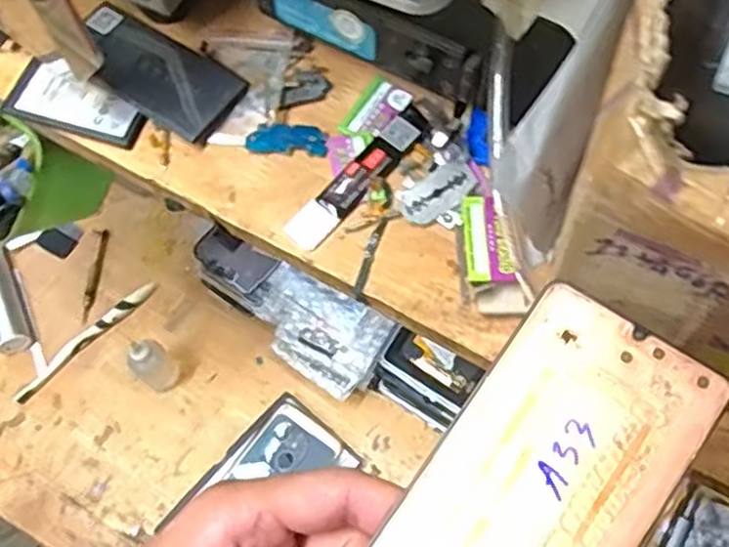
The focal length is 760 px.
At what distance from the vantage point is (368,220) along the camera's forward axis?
1.298 feet

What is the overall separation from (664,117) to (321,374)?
1.790 feet

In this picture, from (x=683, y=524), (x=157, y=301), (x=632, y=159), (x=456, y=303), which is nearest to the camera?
(x=632, y=159)

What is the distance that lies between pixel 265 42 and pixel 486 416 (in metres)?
0.275

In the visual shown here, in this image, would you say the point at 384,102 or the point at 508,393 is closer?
the point at 508,393

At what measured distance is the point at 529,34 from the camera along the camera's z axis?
335mm

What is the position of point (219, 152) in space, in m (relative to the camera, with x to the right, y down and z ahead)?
(-0.079, -0.066, 0.415)

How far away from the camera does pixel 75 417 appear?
2.481ft

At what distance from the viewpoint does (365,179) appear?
1.318ft

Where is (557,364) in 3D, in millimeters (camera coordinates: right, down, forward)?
(66, 31, 260)

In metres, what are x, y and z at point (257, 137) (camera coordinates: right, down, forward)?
(-0.059, -0.075, 0.416)

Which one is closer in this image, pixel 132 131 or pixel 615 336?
pixel 615 336

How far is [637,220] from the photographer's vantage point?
249mm

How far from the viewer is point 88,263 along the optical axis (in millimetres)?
818

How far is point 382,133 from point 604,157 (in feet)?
0.619

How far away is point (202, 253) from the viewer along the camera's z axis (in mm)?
672

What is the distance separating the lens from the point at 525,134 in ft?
1.042

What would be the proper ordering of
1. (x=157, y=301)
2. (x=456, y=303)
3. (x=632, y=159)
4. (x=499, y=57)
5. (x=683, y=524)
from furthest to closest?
(x=157, y=301) > (x=683, y=524) > (x=456, y=303) > (x=499, y=57) > (x=632, y=159)

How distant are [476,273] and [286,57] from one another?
0.562ft

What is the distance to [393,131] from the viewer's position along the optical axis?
1.350ft

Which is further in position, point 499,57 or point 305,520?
point 499,57

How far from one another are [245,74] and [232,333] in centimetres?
40.5

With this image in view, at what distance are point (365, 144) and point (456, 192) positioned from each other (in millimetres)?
57
